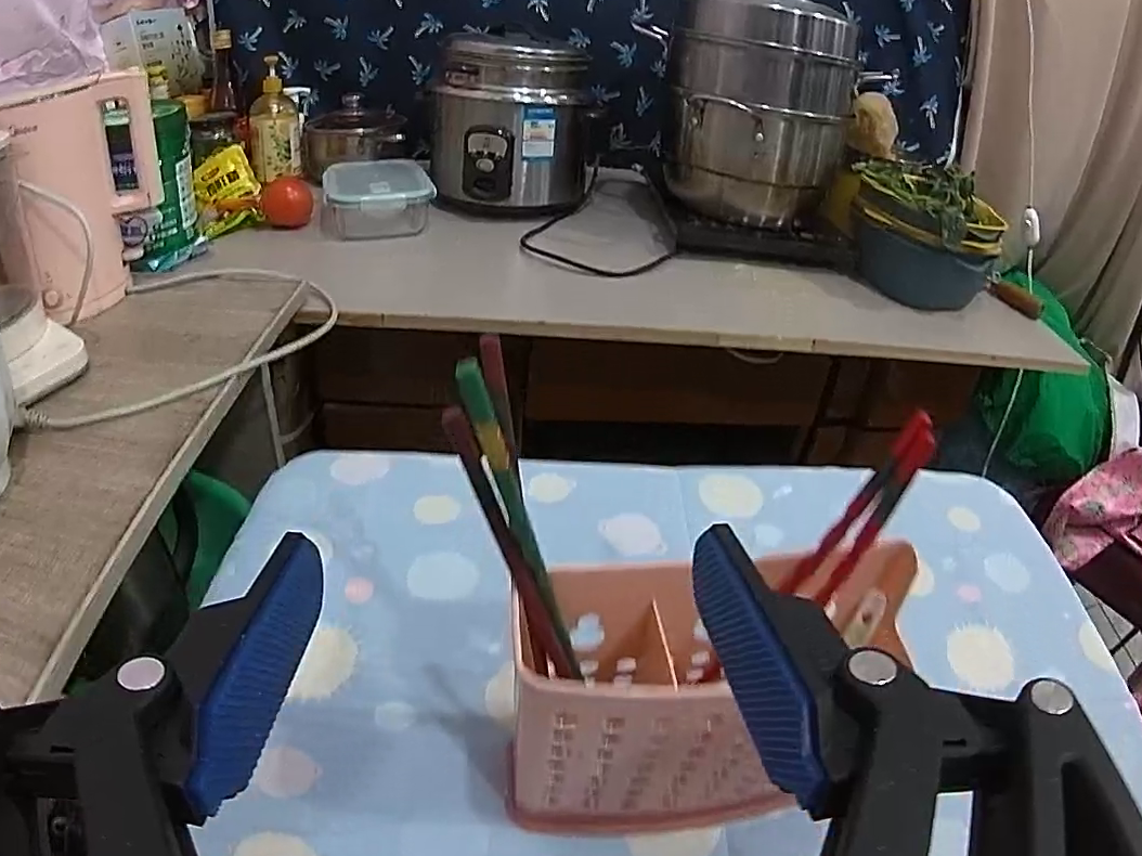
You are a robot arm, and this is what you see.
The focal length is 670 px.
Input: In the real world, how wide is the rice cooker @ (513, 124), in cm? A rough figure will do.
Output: 23 centimeters.
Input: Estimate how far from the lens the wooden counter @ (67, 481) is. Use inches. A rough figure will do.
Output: 16 inches.
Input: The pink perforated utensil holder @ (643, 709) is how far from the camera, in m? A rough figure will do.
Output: 0.22 meters.
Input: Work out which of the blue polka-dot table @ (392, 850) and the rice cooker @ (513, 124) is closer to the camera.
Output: The blue polka-dot table.
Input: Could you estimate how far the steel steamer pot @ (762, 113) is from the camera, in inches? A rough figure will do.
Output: 30 inches.
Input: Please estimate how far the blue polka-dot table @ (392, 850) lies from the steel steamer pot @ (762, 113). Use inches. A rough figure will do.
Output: 34 inches.
